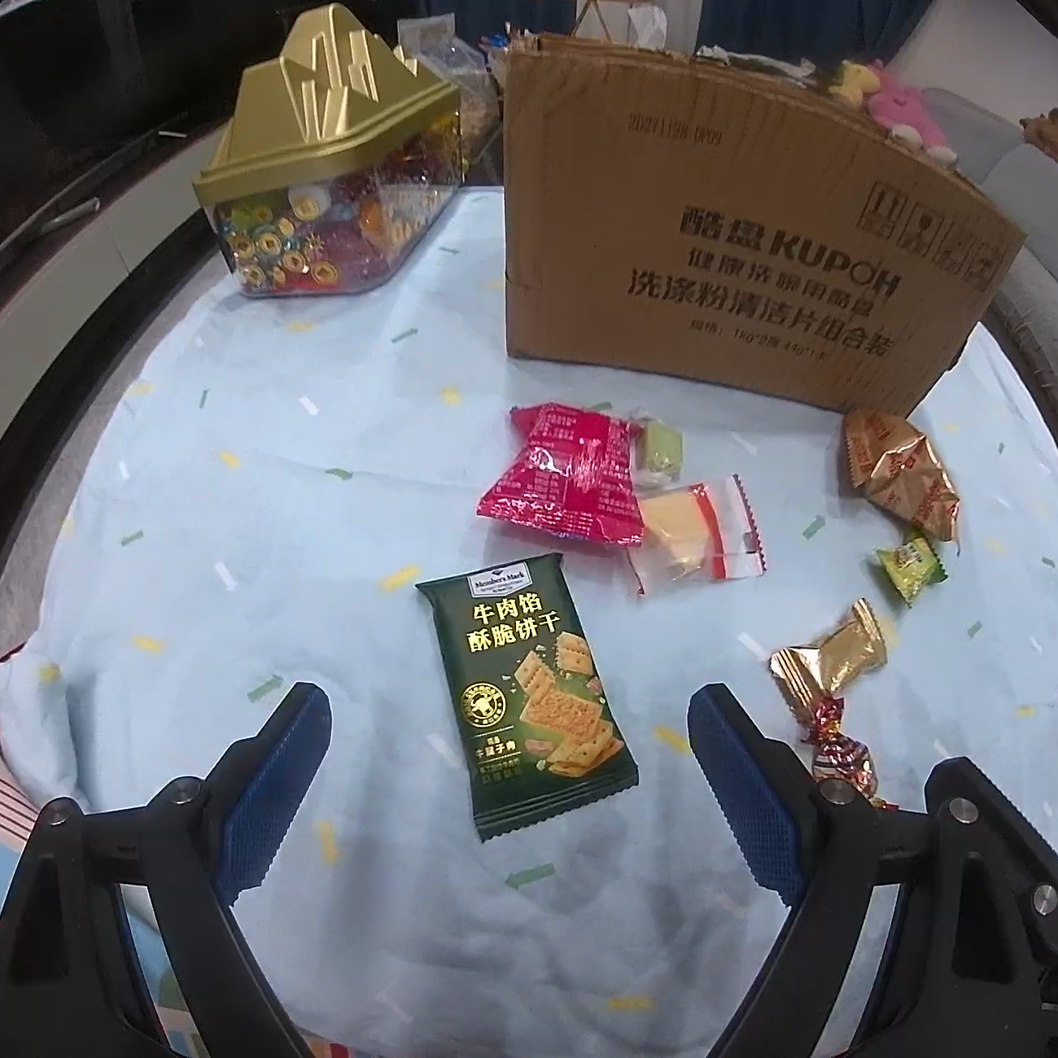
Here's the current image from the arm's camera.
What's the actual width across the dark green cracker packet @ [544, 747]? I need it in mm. ~47 mm.
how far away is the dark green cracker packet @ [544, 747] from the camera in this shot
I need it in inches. ~5.8 in.
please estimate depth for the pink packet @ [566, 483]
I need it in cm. ~17.2 cm.
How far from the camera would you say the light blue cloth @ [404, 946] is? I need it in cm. ~12.3 cm.
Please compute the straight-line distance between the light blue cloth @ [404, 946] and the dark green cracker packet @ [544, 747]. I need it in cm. ~8.4 cm.
